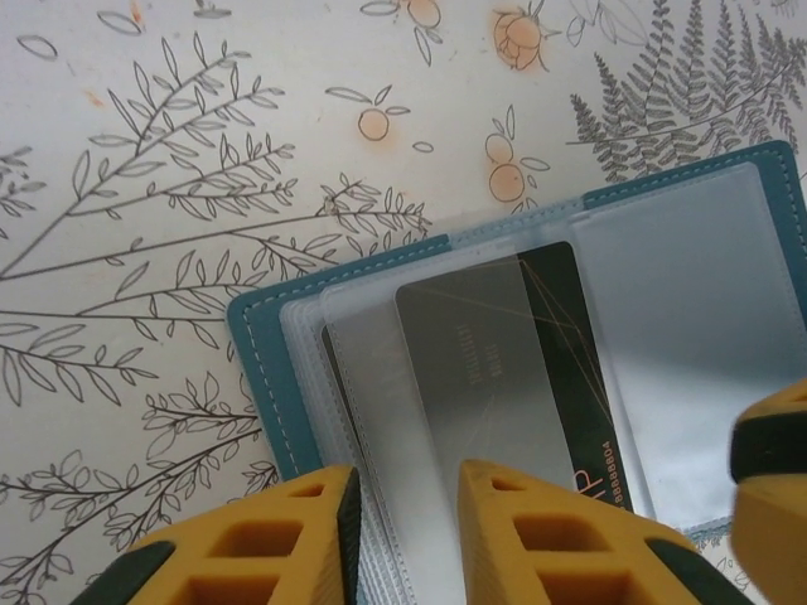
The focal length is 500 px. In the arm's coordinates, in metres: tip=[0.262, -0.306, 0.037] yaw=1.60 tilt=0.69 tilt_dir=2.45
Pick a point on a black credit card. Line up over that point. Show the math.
Black credit card: at (570, 366)
Going straight down, the gripper lands at: (363, 461)
Gap right in the image ≈ 0.057 m
Gap up in the image ≈ 0.019 m
Image right, in the arm's axes = (cos(yaw), sin(yaw)) = (cos(1.60), sin(1.60)) = (-0.029, 1.000)
Image up, in the arm's axes = (-sin(yaw), cos(yaw)) = (-1.000, -0.029)
Move = gap right × image right + gap up × image up = 0.057 × (-0.029, 1.000) + 0.019 × (-1.000, -0.029) = (-0.021, 0.056) m
Target = tip + move = (0.262, -0.306) + (-0.021, 0.056) = (0.241, -0.250) m
Distance to move = √((-0.021)² + 0.056²) = 0.060 m
Lined up before moving (within 0.02 m)? 0.060 ≥ 0.02, so no
